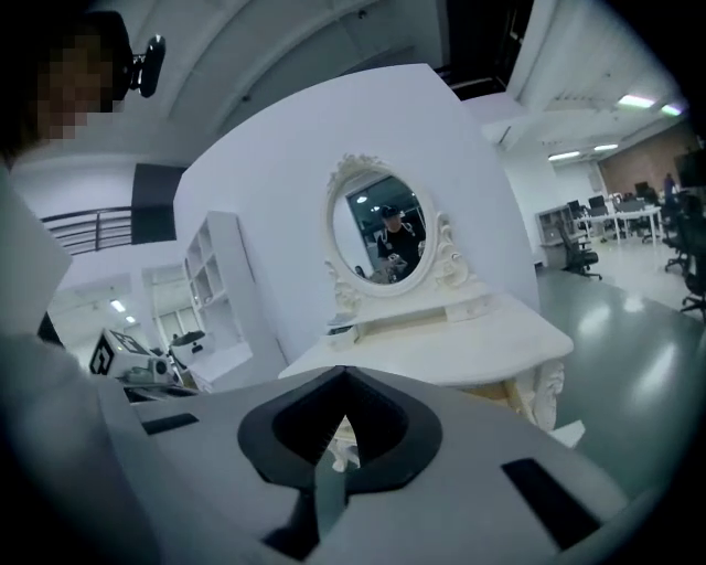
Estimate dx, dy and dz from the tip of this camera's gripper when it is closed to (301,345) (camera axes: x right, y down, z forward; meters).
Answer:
(-0.364, 0.413, 1.053)

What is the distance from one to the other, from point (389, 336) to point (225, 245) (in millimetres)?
1318

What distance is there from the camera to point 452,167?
0.559 meters

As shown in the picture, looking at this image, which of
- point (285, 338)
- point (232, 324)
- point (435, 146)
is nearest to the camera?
point (435, 146)

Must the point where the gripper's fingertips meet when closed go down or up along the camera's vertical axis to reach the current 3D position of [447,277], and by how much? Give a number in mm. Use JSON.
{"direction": "up", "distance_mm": 77}

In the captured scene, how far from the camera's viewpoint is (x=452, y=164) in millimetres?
557

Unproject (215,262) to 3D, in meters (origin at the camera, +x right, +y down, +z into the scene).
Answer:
(-1.130, -0.174, 1.151)

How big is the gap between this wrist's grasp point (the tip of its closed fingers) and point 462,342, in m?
0.509

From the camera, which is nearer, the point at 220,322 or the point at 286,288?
the point at 286,288

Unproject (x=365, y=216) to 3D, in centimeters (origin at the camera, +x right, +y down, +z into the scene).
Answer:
(6.9, -32.9, 79.0)

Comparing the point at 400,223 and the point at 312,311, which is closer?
the point at 400,223

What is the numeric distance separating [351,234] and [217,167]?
69.49 inches

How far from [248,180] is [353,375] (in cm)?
155.8

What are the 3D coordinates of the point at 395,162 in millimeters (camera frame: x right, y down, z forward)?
(198, -546, 646)

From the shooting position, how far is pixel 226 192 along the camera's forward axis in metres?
1.239

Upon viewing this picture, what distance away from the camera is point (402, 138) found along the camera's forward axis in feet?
1.983

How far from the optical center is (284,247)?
1040 millimetres

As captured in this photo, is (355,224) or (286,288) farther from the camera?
(286,288)

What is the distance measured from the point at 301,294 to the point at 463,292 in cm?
89.8

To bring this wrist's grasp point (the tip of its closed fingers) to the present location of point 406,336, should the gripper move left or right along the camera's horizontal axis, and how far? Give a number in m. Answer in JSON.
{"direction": "right", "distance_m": 0.228}

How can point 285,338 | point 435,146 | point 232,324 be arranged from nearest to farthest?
point 435,146 → point 285,338 → point 232,324

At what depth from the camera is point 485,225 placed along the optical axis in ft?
1.841

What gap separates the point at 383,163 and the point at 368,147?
13.5cm

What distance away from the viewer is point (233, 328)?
1490mm

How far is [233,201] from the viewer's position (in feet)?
3.968

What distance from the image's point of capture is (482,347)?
385mm

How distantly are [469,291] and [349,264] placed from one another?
0.577 metres
